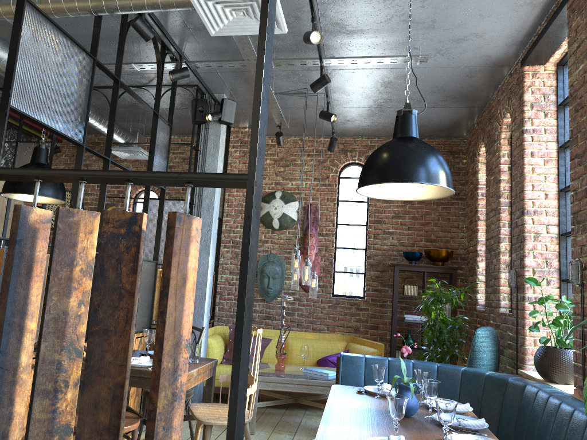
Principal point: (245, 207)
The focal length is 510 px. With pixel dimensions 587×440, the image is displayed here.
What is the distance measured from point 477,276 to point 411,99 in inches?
79.9

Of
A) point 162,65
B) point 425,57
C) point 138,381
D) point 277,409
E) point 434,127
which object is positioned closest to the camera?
point 138,381

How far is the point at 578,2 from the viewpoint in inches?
119

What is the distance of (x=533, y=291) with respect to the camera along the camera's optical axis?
380 centimetres

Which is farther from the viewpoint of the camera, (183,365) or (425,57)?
(425,57)

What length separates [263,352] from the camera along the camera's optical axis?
5.92 m

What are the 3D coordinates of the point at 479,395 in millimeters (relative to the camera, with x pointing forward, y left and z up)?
(3406, -1581, -1273)

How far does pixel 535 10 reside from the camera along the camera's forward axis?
3517 mm

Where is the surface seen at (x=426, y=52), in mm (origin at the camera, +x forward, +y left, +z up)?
(4239, -1513, 1298)

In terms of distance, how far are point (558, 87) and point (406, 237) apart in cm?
272

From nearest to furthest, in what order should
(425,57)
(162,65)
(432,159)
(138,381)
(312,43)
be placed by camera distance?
1. (432,159)
2. (138,381)
3. (312,43)
4. (425,57)
5. (162,65)

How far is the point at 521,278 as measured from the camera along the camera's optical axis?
3881mm

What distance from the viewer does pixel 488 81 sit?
15.4 ft

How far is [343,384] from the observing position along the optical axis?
374cm

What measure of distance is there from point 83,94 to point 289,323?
421 centimetres

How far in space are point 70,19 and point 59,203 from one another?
1567 mm

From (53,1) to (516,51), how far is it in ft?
11.6

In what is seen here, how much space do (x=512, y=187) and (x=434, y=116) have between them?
1712mm

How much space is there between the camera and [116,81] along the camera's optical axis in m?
3.67

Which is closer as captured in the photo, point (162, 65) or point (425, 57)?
point (425, 57)

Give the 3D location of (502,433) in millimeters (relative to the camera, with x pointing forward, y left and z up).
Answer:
(3163, -1612, -1422)

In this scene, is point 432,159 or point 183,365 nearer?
point 183,365

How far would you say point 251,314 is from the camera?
2.16ft
